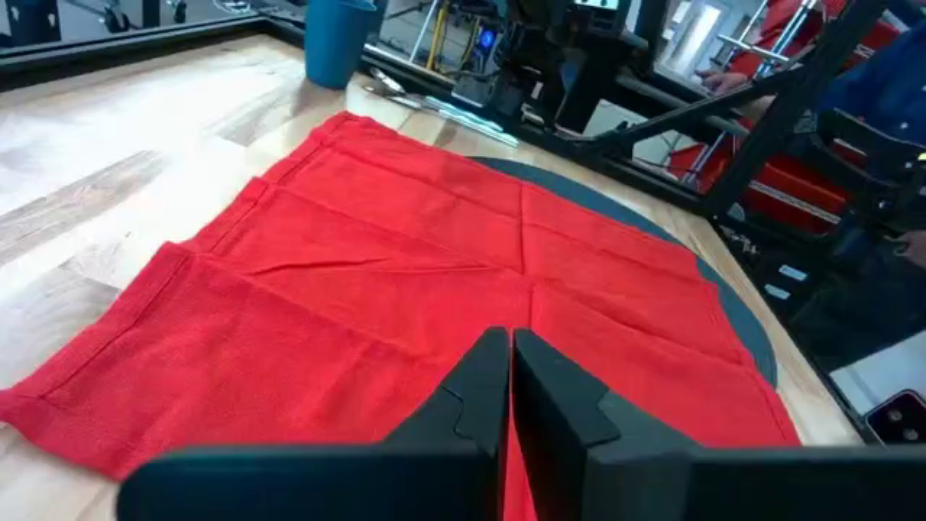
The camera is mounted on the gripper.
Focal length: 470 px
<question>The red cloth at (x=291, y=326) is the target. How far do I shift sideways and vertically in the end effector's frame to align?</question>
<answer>0.106 m to the left, 0.063 m down.</answer>
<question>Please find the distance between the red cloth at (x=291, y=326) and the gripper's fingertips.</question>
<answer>0.180 m.</answer>
